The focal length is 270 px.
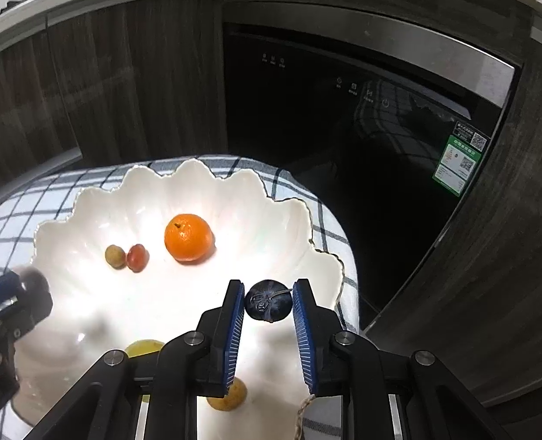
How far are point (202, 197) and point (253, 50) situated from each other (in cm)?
38.6

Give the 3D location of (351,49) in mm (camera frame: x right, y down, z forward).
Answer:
(112, -236, 306)

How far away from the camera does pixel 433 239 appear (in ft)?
1.090

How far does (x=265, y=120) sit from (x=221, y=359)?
21.60 inches

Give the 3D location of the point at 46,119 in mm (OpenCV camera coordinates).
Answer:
(-505, -223, 414)

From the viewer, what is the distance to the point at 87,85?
17.25 inches

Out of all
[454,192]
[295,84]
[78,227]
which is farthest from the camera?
[295,84]

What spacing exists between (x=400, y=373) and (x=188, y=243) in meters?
0.205

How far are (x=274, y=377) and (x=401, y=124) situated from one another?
318 mm

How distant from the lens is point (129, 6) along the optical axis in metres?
0.378

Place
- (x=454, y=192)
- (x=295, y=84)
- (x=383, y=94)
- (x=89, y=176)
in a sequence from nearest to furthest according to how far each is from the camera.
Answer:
(x=454, y=192), (x=383, y=94), (x=89, y=176), (x=295, y=84)

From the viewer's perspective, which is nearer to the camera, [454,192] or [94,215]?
[94,215]

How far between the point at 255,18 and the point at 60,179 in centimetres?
46.5

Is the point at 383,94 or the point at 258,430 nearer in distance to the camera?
the point at 258,430

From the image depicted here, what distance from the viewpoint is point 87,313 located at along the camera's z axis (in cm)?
20.0

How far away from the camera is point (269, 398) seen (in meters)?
0.151

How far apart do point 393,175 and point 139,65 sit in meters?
0.576

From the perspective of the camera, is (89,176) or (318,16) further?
(89,176)

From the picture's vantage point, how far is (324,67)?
0.358 metres

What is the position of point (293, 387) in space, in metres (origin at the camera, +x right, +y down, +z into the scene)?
(0.014, 0.105, 0.145)

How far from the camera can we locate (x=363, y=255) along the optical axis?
483 mm

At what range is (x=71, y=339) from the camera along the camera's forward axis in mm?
175

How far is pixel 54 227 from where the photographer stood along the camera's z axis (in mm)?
206
